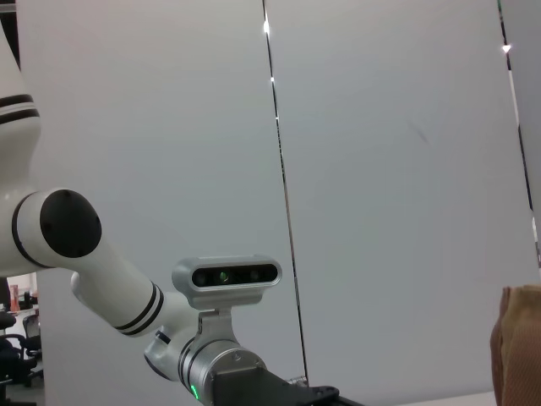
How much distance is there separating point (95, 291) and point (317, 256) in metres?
0.440

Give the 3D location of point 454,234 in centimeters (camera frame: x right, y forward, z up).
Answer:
(29.6, 85.6, -5.1)

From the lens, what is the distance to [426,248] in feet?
2.794

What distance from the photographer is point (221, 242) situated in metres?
0.832

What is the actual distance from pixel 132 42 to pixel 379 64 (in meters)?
0.416

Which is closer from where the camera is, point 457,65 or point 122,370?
point 122,370

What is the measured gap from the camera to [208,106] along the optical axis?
2.797ft

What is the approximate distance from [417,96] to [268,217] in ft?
1.078

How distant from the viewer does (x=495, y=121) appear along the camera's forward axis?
34.54 inches

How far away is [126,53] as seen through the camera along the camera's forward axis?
2.798 feet

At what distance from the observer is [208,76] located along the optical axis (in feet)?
2.814

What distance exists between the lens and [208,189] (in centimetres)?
83.9

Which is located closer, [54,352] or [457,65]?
[54,352]

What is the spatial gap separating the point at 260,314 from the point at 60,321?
0.309m

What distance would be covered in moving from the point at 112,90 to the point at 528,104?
0.681 metres

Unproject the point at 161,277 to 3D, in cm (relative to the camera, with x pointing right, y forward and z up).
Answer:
(-18.3, 82.0, -11.8)

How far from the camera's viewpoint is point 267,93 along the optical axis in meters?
0.861

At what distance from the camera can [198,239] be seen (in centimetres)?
83.0

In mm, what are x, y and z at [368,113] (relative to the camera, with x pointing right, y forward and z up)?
(156, 869, 153)

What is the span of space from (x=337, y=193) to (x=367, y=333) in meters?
0.234
